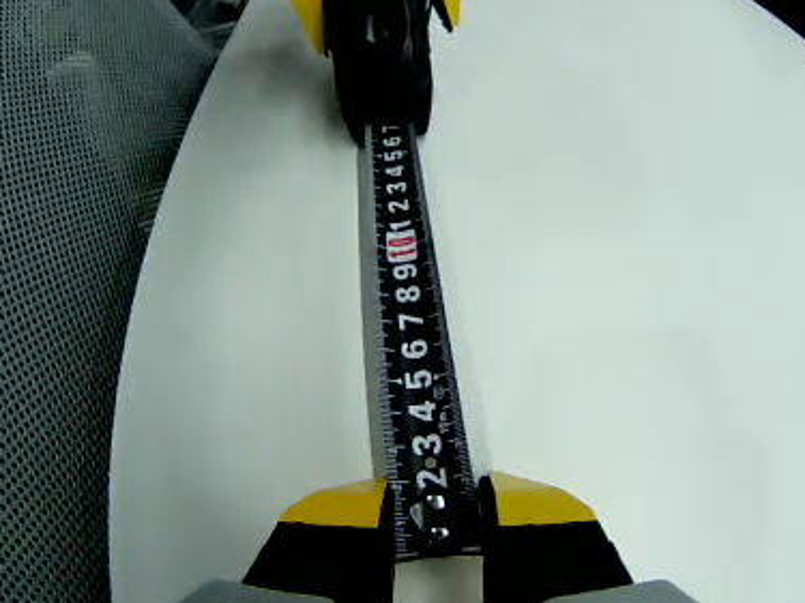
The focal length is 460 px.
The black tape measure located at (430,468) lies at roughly 12 cm from the camera.
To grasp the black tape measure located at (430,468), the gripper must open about 2 cm.
